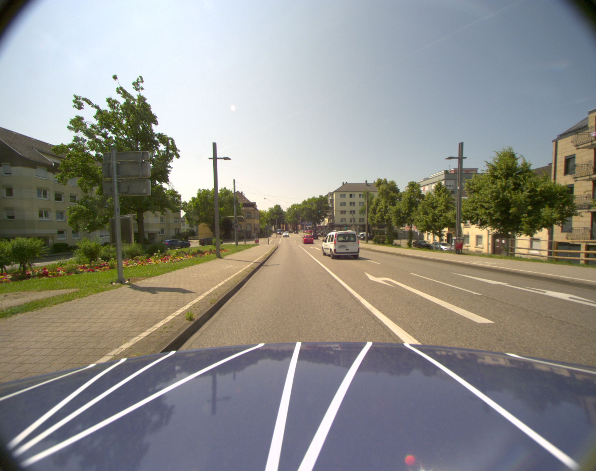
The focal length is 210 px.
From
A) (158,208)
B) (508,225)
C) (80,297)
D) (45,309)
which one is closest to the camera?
(45,309)

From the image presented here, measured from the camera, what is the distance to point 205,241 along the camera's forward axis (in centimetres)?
3964

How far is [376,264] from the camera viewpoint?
11.7 metres

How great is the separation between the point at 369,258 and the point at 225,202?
4551 centimetres

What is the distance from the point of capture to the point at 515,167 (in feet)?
44.7

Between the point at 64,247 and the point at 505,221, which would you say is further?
the point at 64,247

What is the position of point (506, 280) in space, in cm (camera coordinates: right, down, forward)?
(757, 154, 766)

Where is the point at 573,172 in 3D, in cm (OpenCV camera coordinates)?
(2499, -598, 1910)

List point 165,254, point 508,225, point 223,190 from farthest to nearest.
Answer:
1. point 223,190
2. point 165,254
3. point 508,225

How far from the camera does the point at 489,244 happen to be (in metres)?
27.7

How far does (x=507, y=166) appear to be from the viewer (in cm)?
1381

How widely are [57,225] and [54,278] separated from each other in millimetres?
31501

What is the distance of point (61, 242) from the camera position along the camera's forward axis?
30553 millimetres

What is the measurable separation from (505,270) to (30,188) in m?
46.3

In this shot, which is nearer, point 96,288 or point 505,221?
point 96,288

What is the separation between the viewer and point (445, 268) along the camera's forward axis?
10.1 m

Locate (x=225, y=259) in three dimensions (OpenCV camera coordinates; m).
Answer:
(-4.95, 1.49, 14.10)

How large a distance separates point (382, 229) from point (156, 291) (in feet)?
239

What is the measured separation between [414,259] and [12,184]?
4537 cm

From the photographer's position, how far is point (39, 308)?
4498mm

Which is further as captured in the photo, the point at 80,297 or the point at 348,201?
the point at 348,201

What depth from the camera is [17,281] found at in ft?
25.1

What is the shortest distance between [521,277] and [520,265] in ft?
9.46
